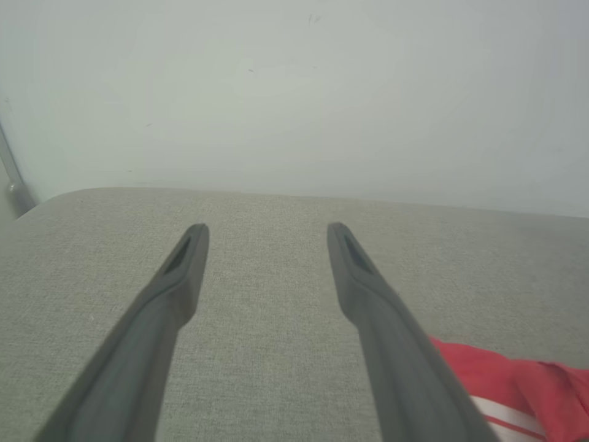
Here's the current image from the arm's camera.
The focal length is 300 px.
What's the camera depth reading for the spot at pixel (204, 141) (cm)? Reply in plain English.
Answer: From the viewpoint of this photo, the spot at pixel (204, 141) is 63.3 cm away.
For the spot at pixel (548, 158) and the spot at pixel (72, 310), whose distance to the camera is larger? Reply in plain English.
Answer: Of the spot at pixel (548, 158) and the spot at pixel (72, 310), the more remote from the camera is the spot at pixel (548, 158).
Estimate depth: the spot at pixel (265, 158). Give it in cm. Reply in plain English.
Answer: The camera sees the spot at pixel (265, 158) at a depth of 65.0 cm.
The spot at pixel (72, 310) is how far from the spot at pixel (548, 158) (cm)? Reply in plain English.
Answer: Going straight from the spot at pixel (548, 158) to the spot at pixel (72, 310) covers 85.8 cm.
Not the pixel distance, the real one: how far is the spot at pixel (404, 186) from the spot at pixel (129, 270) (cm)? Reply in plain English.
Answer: Taking depth into account, the spot at pixel (404, 186) and the spot at pixel (129, 270) are 57.7 cm apart.
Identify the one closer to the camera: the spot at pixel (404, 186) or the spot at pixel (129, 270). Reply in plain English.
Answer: Depth-wise, of the spot at pixel (404, 186) and the spot at pixel (129, 270), the nearer is the spot at pixel (129, 270).
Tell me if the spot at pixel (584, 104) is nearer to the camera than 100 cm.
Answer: yep
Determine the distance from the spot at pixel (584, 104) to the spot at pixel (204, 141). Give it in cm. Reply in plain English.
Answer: A straight line from the spot at pixel (584, 104) to the spot at pixel (204, 141) would be 76.2 cm long.
